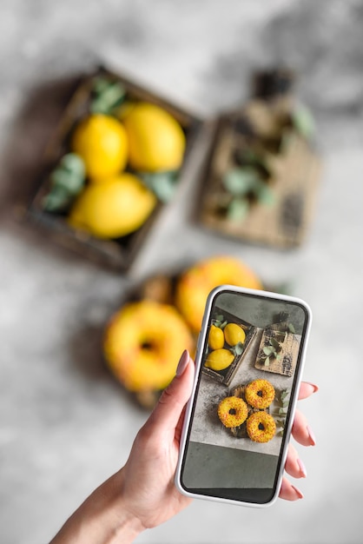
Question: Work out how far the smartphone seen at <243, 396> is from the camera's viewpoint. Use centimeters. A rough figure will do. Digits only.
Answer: 61

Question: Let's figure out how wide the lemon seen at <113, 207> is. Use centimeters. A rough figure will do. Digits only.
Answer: 5

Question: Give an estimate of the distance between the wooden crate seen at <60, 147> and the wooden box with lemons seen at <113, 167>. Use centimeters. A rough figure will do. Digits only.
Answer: 5

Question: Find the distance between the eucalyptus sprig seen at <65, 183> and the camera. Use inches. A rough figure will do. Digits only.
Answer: 31

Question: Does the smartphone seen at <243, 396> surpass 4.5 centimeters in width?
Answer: Yes

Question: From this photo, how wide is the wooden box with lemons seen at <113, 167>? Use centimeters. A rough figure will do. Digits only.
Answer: 12

